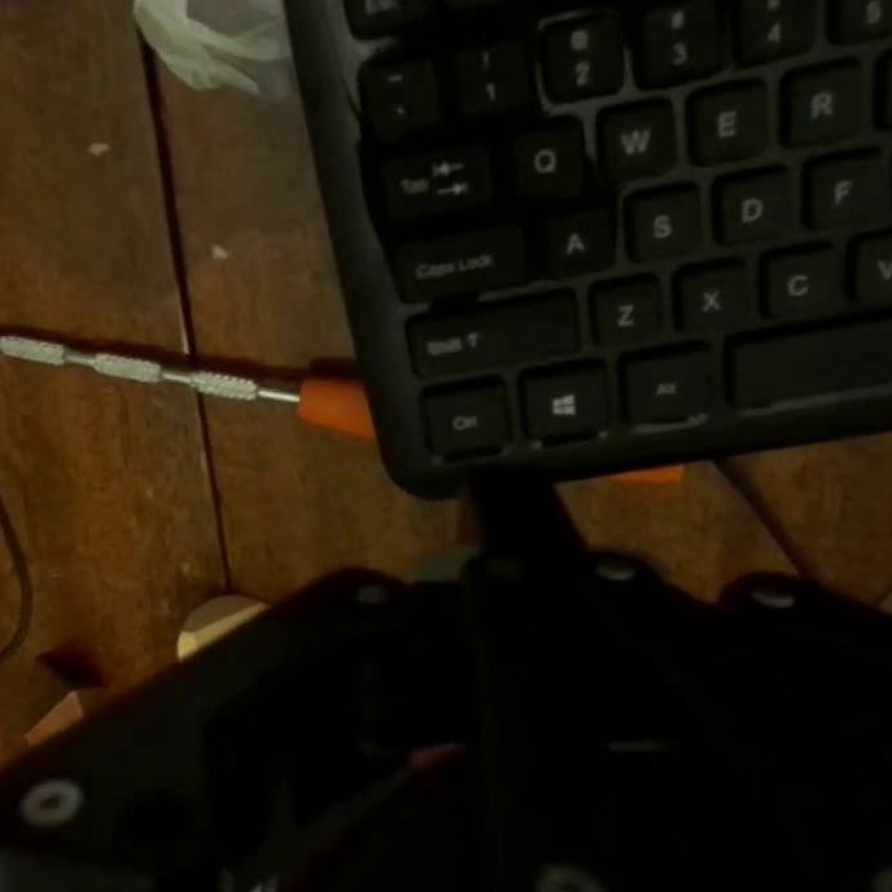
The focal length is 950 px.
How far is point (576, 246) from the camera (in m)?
0.213
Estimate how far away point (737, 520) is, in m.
0.266
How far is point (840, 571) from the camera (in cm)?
26.9
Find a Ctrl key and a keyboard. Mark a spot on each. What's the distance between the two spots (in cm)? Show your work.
Ctrl key: pixel (467, 410), depth ~ 23.1 cm
Keyboard: pixel (738, 193), depth ~ 20.6 cm
Gap across the image ~ 7.2 cm
Depth gap = 23.1 - 20.6 = 2.5 cm
Total distance = sqrt(gap across the image**2 + depth gap**2) = sqrt(7.2**2 + 2.5**2) = 7.6 cm
